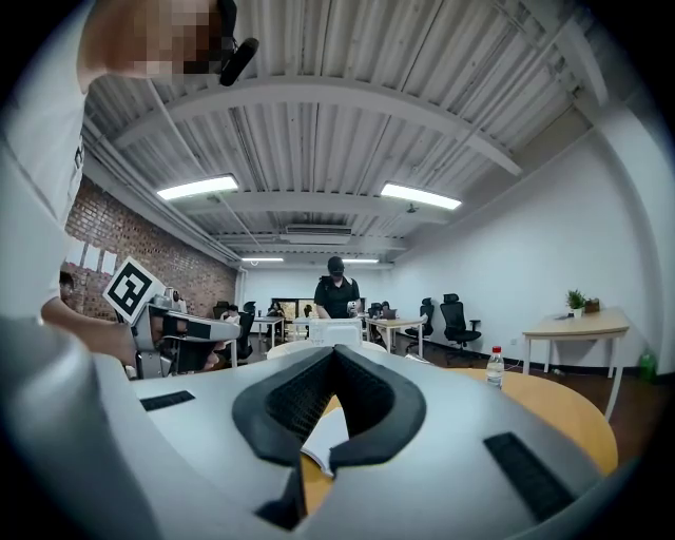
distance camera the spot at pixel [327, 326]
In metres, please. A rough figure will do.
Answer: It's about 1.30 m away.
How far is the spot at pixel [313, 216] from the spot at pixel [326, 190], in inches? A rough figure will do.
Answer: Roughly 36 in in a straight line.
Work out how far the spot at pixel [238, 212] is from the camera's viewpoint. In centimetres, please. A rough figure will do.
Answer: It's roughly 294 cm from the lens.
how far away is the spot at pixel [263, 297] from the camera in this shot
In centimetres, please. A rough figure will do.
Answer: Roughly 504 cm.
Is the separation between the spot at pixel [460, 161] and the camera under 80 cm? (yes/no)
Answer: no
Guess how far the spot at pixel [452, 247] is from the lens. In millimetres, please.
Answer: It's about 2850 mm away.
